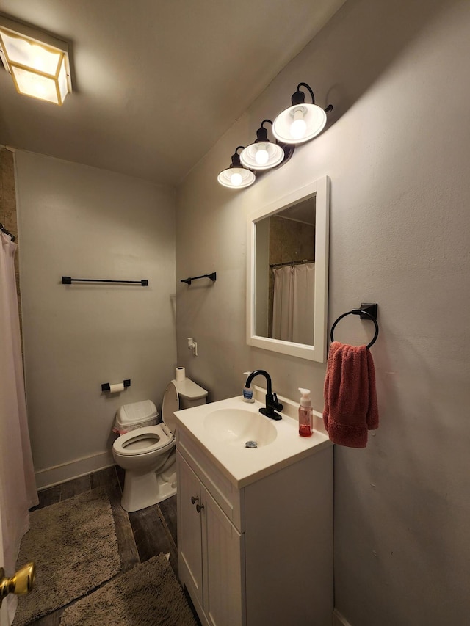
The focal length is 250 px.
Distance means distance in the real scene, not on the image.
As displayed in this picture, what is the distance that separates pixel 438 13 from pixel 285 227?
0.77 metres

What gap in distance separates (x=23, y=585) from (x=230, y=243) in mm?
1579

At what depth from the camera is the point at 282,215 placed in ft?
4.15

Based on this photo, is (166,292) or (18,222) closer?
(18,222)

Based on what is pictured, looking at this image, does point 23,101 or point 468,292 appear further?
point 23,101

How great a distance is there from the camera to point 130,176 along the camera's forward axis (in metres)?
2.23

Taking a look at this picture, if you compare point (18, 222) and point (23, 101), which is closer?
point (23, 101)

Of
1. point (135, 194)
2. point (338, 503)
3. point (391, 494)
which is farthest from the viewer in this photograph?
point (135, 194)

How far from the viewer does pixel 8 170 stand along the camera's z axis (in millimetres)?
1786

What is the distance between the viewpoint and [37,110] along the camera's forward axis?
1.44 meters

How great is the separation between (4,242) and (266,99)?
1670 millimetres

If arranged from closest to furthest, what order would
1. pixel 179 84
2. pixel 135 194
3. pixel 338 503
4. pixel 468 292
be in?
1. pixel 468 292
2. pixel 338 503
3. pixel 179 84
4. pixel 135 194

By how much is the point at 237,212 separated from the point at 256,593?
1.74 metres

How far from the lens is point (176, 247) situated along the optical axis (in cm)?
245

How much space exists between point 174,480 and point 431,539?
5.50 ft

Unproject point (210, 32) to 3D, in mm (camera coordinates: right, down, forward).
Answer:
(-103, -1174, 1032)

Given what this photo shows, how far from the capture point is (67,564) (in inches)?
53.1

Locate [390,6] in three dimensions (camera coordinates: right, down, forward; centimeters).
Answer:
(51, -100, 81)

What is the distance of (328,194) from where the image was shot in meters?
1.02

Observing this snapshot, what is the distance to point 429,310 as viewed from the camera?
0.75 metres

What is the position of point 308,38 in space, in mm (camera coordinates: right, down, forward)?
(313, -1175, 1056)

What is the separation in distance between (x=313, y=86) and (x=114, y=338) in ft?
7.19

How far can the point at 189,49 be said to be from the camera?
1103 mm
